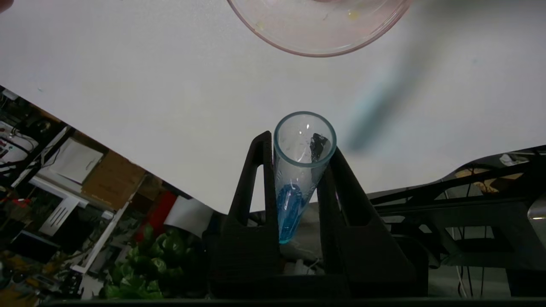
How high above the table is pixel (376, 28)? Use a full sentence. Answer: Measured up from the table, pixel (376, 28) is at 4.0 cm.
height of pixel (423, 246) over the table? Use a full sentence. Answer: Pixel (423, 246) is 1.7 cm above the table.
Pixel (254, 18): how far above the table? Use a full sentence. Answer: Pixel (254, 18) is 3.8 cm above the table.
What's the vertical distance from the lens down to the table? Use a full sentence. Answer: The camera is 17.0 cm above the table.
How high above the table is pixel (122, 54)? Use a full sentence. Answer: Relative to the table, the height of pixel (122, 54) is 0.0 cm.
